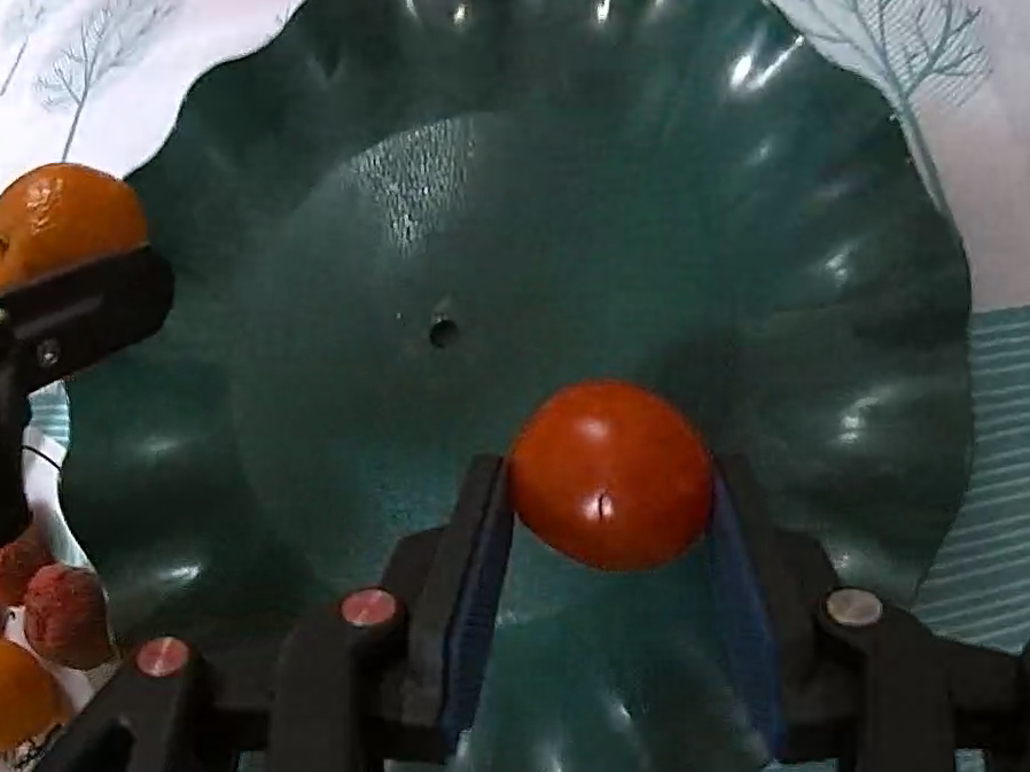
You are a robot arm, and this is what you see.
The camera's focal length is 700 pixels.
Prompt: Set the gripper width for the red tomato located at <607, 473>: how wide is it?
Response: 3.3 cm.

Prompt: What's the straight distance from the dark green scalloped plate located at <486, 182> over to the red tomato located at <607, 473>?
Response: 10.6 cm.

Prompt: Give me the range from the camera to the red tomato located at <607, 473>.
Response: 10.4 cm.

